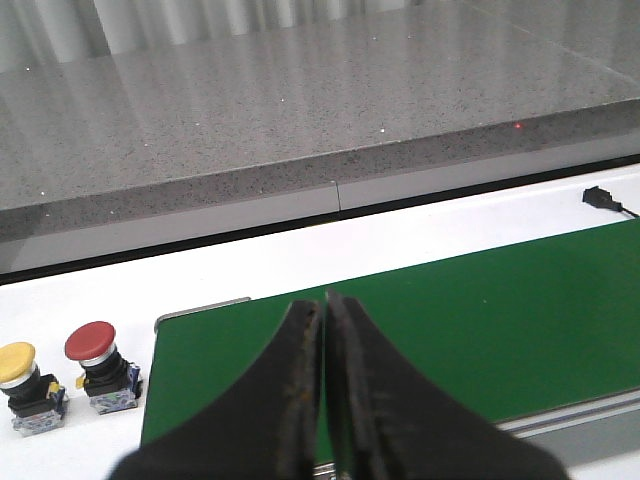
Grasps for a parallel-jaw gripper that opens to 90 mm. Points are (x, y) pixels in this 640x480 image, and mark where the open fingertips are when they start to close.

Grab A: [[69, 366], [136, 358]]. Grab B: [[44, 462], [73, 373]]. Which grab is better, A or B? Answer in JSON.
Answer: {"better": "A", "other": "finger_hits_object"}

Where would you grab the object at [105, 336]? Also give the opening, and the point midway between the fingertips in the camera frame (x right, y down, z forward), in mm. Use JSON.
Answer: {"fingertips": [[65, 384], [136, 341]], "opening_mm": 60, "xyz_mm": [-179, 118, 404]}

